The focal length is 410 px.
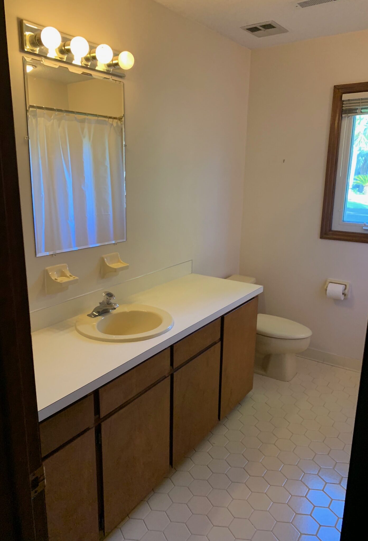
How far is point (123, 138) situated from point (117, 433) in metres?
1.44

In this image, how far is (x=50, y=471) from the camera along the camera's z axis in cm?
135

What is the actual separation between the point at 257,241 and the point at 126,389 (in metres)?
2.16

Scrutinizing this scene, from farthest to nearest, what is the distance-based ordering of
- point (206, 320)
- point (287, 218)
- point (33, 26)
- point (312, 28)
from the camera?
1. point (287, 218)
2. point (312, 28)
3. point (206, 320)
4. point (33, 26)

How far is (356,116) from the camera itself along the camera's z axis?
2873mm

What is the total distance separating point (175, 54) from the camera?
2.42 m

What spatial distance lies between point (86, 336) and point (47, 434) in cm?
53

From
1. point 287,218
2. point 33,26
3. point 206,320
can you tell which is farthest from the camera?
point 287,218

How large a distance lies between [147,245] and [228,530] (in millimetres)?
1514

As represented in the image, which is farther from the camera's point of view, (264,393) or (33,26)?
(264,393)

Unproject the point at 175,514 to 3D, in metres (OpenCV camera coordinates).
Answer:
(-0.04, 1.12, 1.88)

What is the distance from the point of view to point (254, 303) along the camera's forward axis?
2541 millimetres

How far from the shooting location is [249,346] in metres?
2.59

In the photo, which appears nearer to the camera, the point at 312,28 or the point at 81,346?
the point at 81,346

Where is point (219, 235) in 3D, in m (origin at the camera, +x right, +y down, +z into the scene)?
(0.28, -0.28, 3.22)

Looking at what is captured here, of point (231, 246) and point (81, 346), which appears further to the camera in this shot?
point (231, 246)

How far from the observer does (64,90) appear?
1.82 m

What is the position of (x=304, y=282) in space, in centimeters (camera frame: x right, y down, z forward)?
(98, 9, 330)

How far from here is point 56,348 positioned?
1688 millimetres

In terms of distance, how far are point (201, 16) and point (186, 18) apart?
88mm

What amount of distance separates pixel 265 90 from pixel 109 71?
63.7 inches

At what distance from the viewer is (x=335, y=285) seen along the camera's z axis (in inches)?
122

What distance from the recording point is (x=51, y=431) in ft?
4.36
